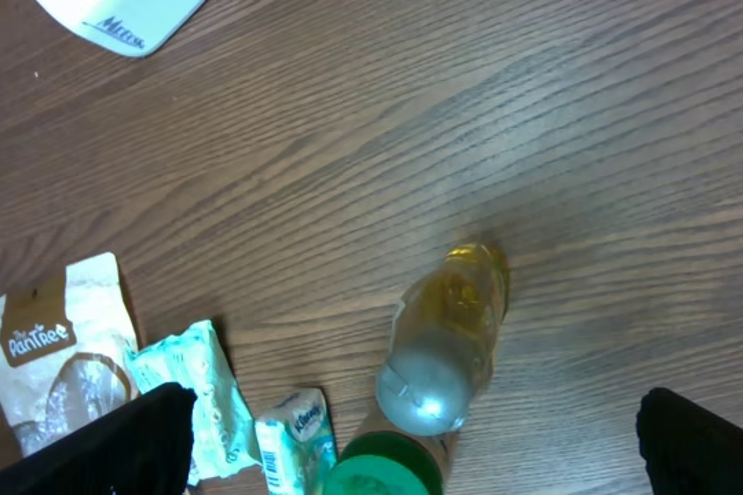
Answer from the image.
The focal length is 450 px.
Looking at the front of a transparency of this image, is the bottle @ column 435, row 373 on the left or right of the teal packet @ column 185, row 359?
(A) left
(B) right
(B) right
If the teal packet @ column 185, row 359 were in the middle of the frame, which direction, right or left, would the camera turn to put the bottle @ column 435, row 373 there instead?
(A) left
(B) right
(B) right
